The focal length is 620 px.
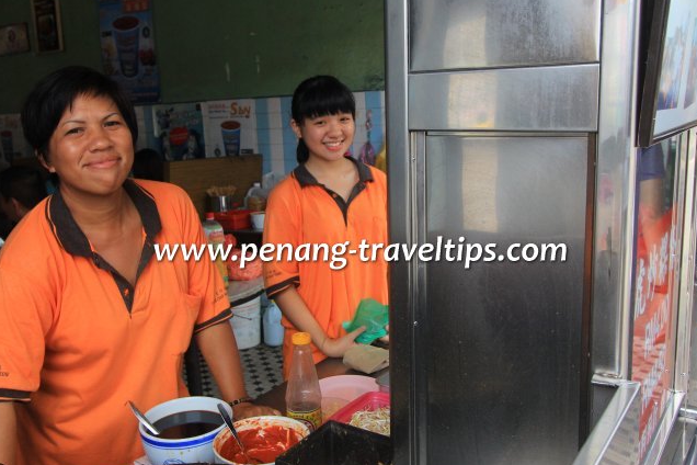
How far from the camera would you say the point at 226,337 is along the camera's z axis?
1888mm

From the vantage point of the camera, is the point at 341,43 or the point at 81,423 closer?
the point at 81,423

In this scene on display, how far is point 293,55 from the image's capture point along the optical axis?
5180mm

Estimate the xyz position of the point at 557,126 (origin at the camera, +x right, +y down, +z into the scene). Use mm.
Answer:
(287, -146, 862)

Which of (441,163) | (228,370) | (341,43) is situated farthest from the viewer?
(341,43)

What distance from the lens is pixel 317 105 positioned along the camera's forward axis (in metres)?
2.42

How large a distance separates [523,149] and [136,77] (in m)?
5.98

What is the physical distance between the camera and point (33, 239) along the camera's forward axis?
1.46 m

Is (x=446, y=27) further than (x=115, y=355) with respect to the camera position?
No

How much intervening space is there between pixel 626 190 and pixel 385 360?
3.94 feet

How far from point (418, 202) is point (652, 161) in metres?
0.43

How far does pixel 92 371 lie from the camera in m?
1.55

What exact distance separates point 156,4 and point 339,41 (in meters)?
2.12

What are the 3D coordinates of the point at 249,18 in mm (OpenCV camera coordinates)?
(-869, -1877, 5363)

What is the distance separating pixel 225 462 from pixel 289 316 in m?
1.17

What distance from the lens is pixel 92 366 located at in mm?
1546

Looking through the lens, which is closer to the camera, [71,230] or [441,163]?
[441,163]

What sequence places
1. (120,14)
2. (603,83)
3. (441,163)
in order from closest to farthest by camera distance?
(603,83) < (441,163) < (120,14)

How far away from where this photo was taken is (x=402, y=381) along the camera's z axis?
105 cm

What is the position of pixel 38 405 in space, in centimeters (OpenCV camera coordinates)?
(-77, 43, 155)

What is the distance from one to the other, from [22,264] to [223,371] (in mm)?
686

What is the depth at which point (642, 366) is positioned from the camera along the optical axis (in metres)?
1.11

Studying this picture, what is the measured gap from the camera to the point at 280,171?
551 centimetres
